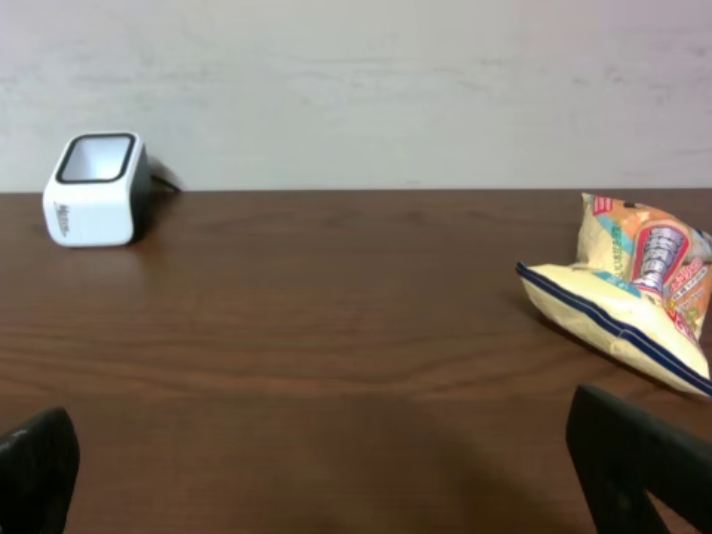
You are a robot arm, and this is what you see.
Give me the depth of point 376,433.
approx. 29.8 centimetres

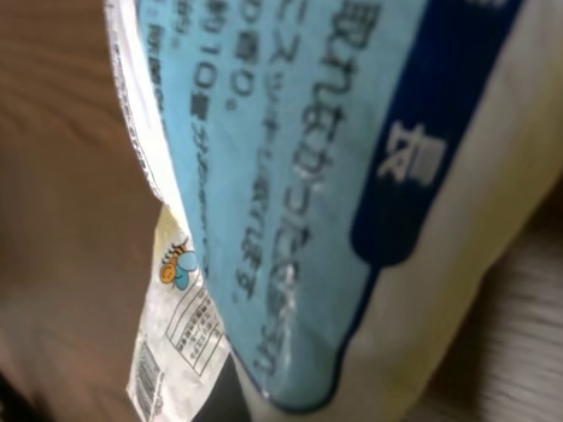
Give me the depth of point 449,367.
approx. 11.6 centimetres

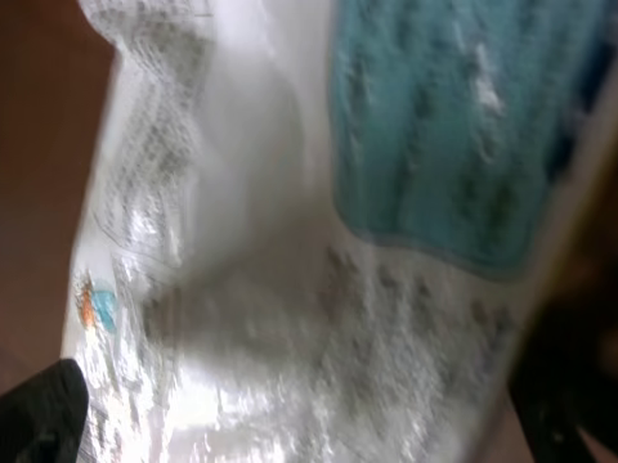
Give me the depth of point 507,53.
approx. 8.5 centimetres

